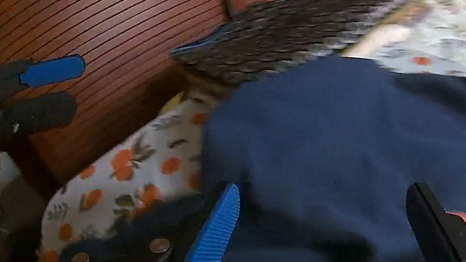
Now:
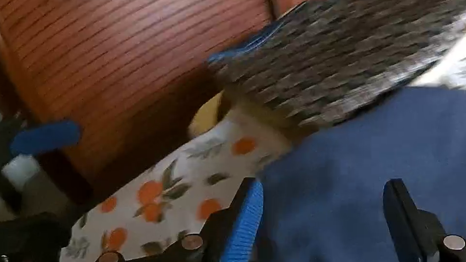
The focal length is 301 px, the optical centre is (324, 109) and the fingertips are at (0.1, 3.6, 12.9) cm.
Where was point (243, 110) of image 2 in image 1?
[199, 91]
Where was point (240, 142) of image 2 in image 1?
[198, 115]
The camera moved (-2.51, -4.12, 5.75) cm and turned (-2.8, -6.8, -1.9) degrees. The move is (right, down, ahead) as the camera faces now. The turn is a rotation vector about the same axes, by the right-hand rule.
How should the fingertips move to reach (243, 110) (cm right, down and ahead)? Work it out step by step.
Same point in image 1: (199, 91)
Lens distortion: small
With the camera's turn undone = (199, 91) rotated by (2.8, 6.8, 1.9) degrees = (240, 74)
Shift in y = 74 - 110 = -36 px
Pixels from centre = 74 - 109 = -35 px
Depth = (focal length * move down - pixels from centre * move ahead) / shift = (301 * (-4.12) - (-35) * 5.75) / (-36) = (-1240.12 - (-201.25)) / (-36) = -1038.87 / (-36) = 28.9 cm
Right of the camera ≈ -8.0 cm
Down from the camera ≈ 0.1 cm
From the fingertips = (right, down, depth) - fingertips = (-8.0, 0.1, 28.9) - (0.1, 3.6, 12.9) = (-8.1, -3.5, 16.0) cm
Between the fingers? no
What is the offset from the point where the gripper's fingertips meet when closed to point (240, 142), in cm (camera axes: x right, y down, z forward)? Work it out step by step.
Same point in image 1: (198, 115)
Lens distortion: small
With the camera's turn undone = (198, 115) rotated by (2.8, 6.8, 1.9) degrees = (238, 97)
Shift in y = 97 - 142 = -45 px
Pixels from centre = 97 - 109 = -12 px
Depth = (focal length * move down - pixels from centre * move ahead) / shift = (301 * (-4.12) - (-12) * 5.75) / (-45) = (-1240.12 - (-69)) / (-45) = -1171.12 / (-45) = 26.0 cm
Right of the camera ≈ -7.5 cm
Down from the camera ≈ 3.0 cm
From the fingertips = (right, down, depth) - fingertips = (-7.5, 3.0, 26.0) - (0.1, 3.6, 12.9) = (-7.6, -0.6, 13.1) cm
Between the fingers? no
